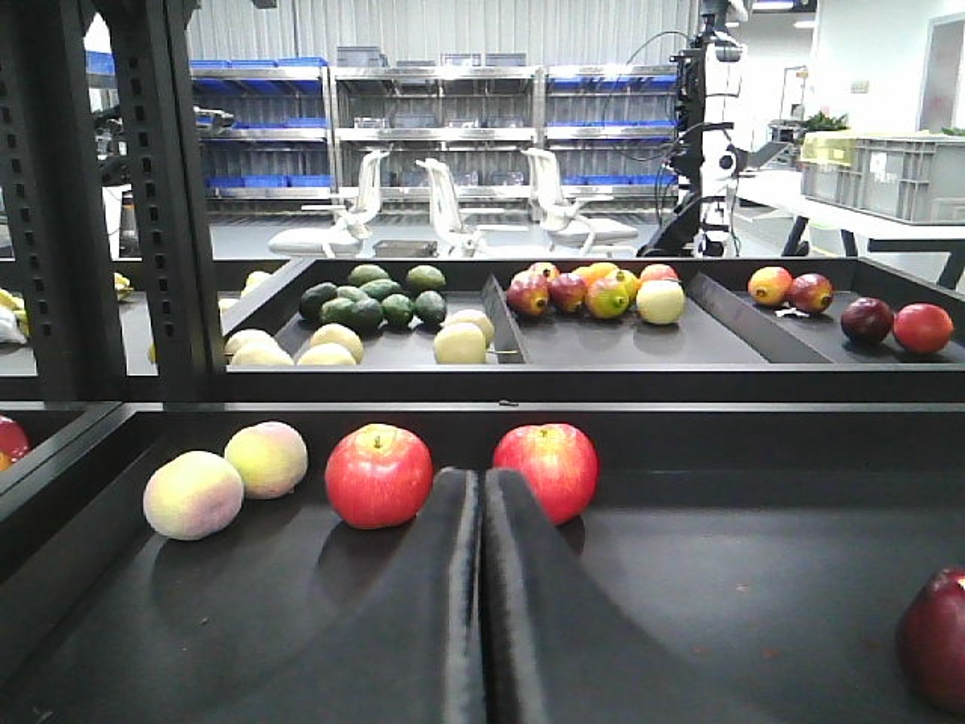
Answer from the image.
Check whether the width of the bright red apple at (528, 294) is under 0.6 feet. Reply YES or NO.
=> YES
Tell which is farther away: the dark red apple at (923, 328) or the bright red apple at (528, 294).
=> bright red apple
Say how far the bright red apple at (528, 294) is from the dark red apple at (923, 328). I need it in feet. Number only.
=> 2.0
